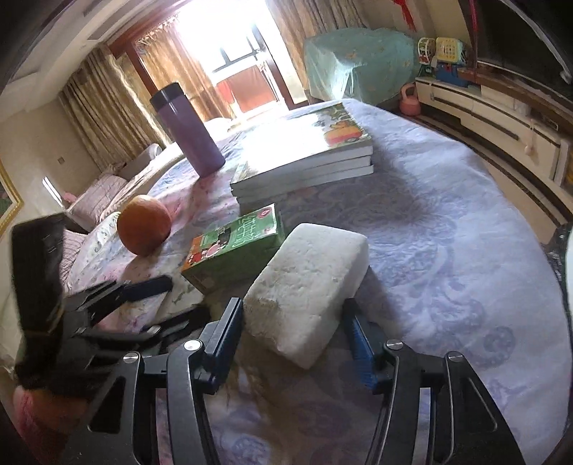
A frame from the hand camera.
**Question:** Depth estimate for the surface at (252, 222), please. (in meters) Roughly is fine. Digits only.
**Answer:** 0.15

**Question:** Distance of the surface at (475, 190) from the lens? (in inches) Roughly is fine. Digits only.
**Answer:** 5

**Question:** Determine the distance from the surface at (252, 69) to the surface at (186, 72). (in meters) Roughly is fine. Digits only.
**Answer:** 0.95

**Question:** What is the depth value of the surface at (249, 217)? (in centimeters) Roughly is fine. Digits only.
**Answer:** 16

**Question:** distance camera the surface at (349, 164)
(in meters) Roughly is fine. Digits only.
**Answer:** 0.19

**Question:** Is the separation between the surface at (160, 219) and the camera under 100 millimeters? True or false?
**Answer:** False

